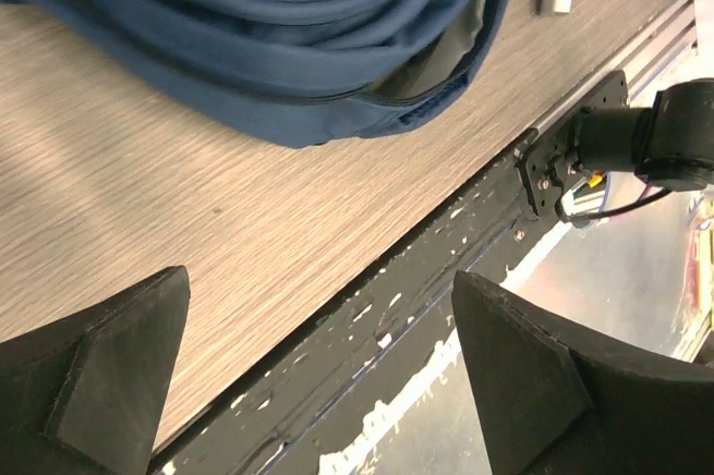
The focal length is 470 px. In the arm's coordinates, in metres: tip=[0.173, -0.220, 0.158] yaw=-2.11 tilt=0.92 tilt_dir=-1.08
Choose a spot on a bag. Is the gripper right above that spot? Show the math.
Bag: at (318, 47)
Where the gripper would land: (176, 220)
Offset right in the image ≈ 0.018 m
Offset up in the image ≈ 0.076 m
Image right, in the arm's axes = (cos(yaw), sin(yaw)) = (cos(-2.11), sin(-2.11)) = (-0.513, -0.858)
Image up, in the arm's axes = (-sin(yaw), cos(yaw)) = (0.858, -0.513)
Move = offset right * image right + offset up * image up = 0.018 * (-0.513, -0.858) + 0.076 * (0.858, -0.513) = (0.056, -0.054) m
Goal = tip + move = (0.173, -0.220) + (0.056, -0.054) = (0.229, -0.274) m
Length of the move = sqrt(0.056^2 + (-0.054)^2) = 0.078 m
Lined up (within 0.02 m)? 0.078 >= 0.02, so no
